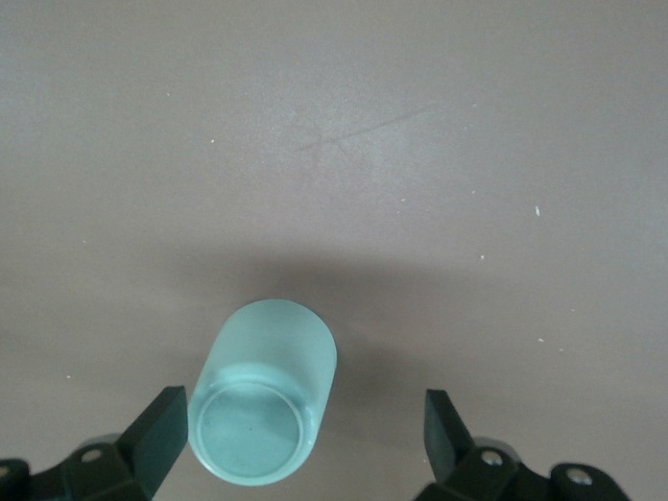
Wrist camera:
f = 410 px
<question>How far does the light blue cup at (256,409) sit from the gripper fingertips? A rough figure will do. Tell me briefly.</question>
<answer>roughly 2 centimeters</answer>
